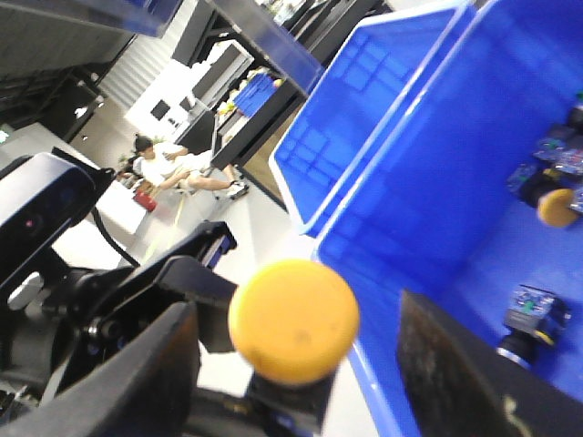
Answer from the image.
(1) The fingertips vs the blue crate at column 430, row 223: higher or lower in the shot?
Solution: lower
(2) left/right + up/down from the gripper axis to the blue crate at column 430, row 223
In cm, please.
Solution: right by 14.8 centimetres / down by 11.6 centimetres
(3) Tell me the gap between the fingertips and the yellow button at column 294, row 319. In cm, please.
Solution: 1.3 centimetres
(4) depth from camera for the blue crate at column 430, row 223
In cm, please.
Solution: 48.8 centimetres
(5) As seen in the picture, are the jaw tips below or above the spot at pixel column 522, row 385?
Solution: above
